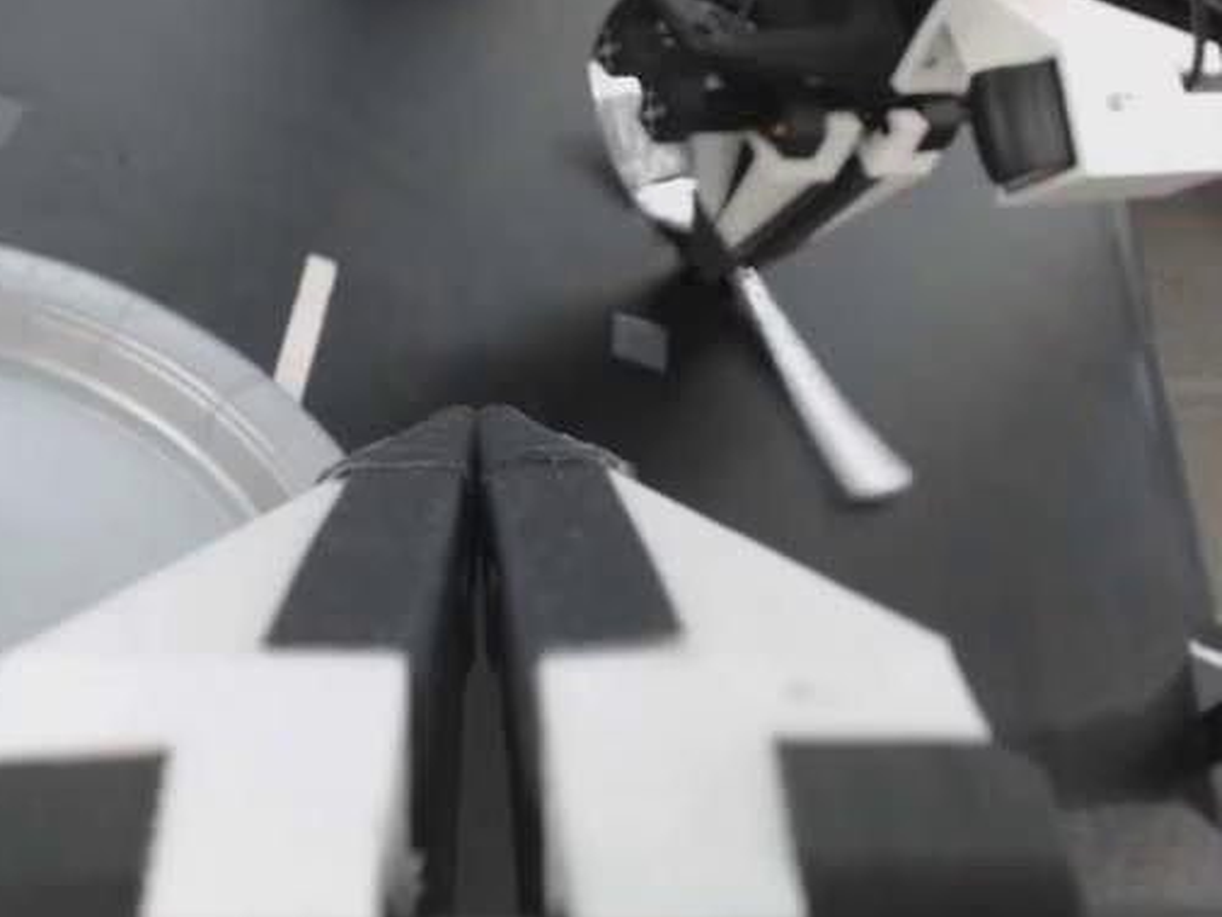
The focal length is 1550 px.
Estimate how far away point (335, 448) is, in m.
0.364
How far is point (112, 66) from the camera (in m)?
0.413
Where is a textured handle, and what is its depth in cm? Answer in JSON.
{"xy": [869, 473], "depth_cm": 42.1}
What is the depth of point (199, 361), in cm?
36.6
